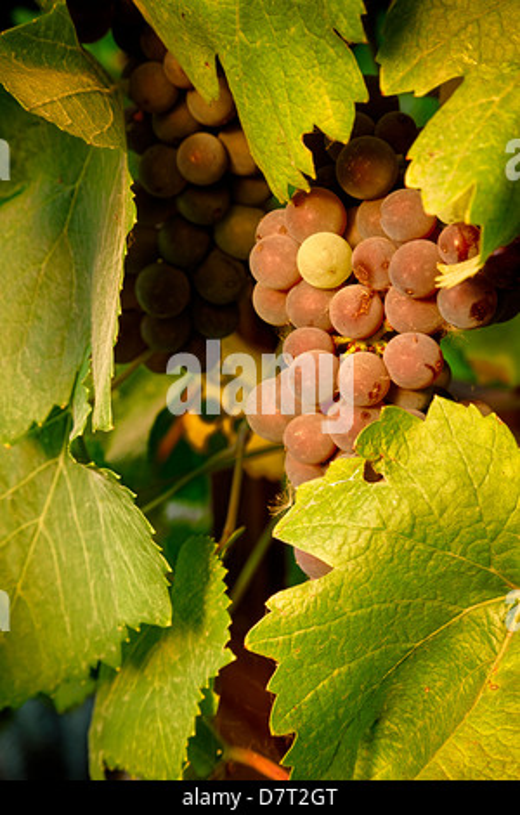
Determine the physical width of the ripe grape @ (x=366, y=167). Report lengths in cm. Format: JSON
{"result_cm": 1.5}
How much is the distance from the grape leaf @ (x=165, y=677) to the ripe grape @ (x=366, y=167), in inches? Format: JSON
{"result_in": 5.8}
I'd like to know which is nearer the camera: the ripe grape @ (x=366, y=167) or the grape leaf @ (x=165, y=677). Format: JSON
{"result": "ripe grape"}
